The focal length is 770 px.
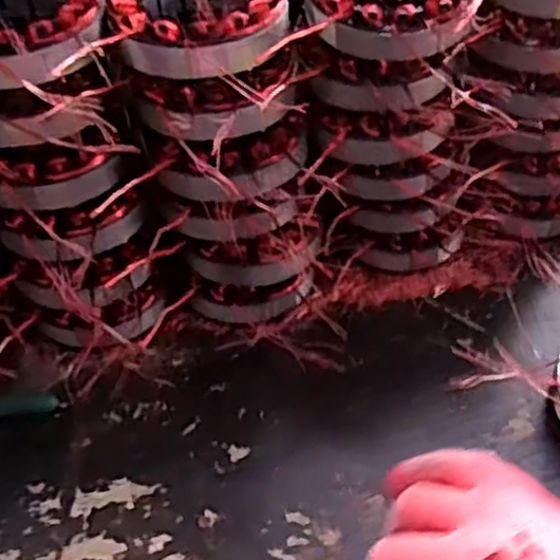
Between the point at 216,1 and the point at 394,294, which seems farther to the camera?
the point at 394,294

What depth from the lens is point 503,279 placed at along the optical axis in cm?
49.6

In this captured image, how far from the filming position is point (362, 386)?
448 millimetres

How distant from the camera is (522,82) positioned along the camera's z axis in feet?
1.435

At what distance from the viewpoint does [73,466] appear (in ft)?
1.393

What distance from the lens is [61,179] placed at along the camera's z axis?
1.324 ft

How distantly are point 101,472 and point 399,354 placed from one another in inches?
7.24

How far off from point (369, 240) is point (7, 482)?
252 mm

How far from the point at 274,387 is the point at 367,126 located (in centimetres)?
15.8

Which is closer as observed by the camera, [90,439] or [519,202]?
[90,439]

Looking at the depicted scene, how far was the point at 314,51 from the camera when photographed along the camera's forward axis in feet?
1.334

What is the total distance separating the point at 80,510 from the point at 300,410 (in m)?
0.130

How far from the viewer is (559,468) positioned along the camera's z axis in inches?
16.21

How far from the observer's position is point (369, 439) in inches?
16.78

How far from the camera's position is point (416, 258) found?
49.0cm

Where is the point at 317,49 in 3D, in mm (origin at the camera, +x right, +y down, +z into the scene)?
(20, -118, 405)

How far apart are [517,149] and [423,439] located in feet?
0.624

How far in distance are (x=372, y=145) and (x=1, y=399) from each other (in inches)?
10.10

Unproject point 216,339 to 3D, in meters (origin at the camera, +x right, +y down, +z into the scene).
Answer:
(-0.039, 0.038, 0.482)

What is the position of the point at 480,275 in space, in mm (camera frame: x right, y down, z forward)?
(132, -3, 499)

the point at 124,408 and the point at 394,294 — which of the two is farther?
the point at 394,294
